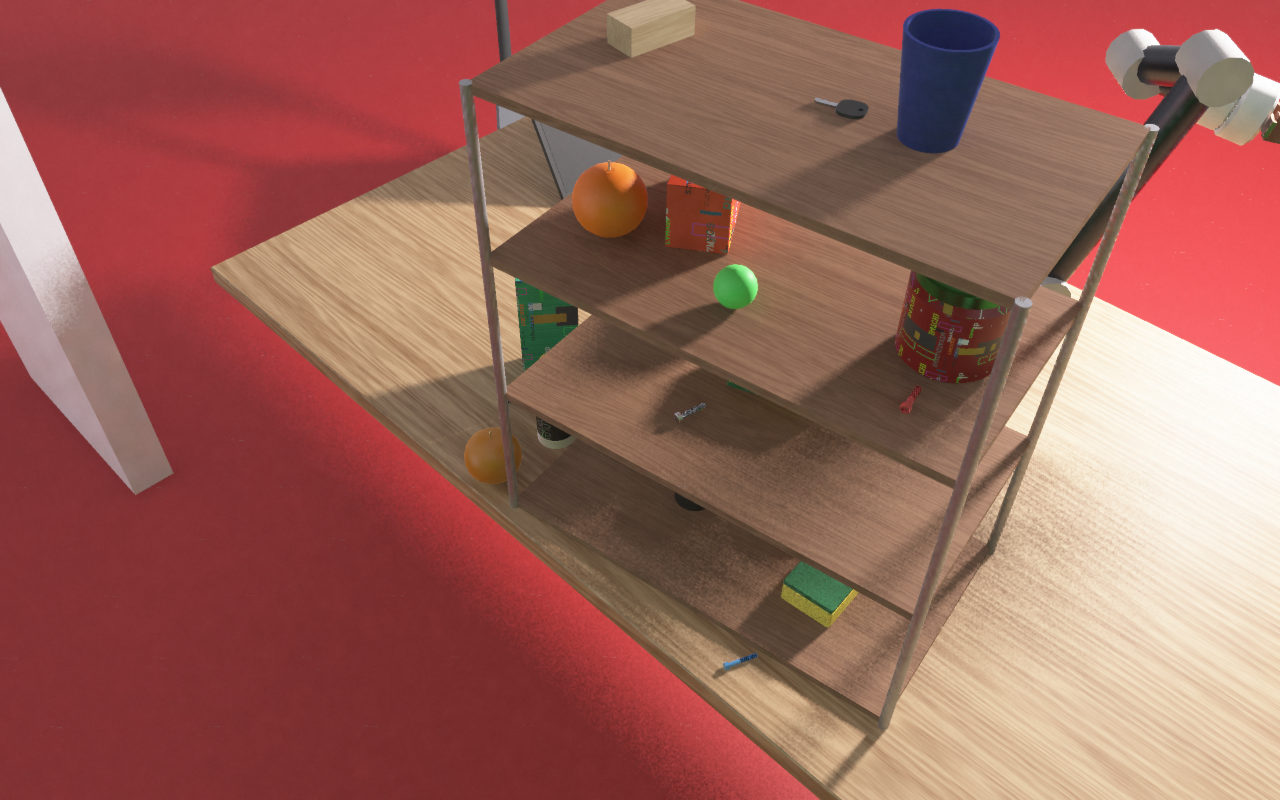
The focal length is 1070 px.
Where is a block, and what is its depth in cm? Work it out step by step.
Position in the image: (650, 25)
Edges: (607, 39), (694, 10)
Apparent size = √((694 - 607)² + (39 - 10)²) = 92 px
Real size ≈ 8.2 cm
Depth = focal length · real size / apparent size = 1070 · 8.2 / 92 = 95.4 cm
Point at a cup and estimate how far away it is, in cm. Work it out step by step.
Position in the image: (941, 76)
Edges: (900, 78), (981, 83)
Apparent size = √((981 - 900)² + (83 - 78)²) = 81 px
Real size ≈ 5.8 cm
Depth = focal length · real size / apparent size = 1070 · 5.8 / 81 = 76.6 cm
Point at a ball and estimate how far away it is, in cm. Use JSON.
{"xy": [735, 286], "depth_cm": 94.7}
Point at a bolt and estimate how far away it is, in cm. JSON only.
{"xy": [910, 400], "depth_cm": 88.3}
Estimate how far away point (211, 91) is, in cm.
336.7
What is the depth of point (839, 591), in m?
1.154
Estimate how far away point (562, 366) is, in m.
1.186
